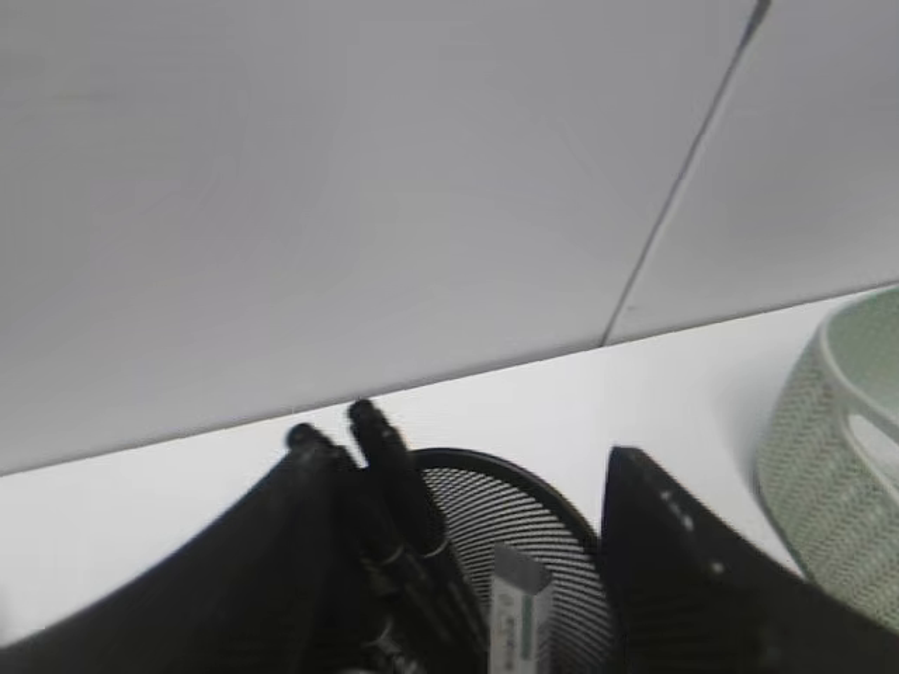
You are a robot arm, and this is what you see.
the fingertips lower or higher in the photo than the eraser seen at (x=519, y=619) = Higher
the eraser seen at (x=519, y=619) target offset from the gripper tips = Right by 1.4 cm / down by 5.7 cm / forward by 3.5 cm
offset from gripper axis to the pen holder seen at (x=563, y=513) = Right by 2.8 cm / down by 4.2 cm
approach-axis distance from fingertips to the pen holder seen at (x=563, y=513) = 5.7 cm
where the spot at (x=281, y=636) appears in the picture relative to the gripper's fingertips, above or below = Below
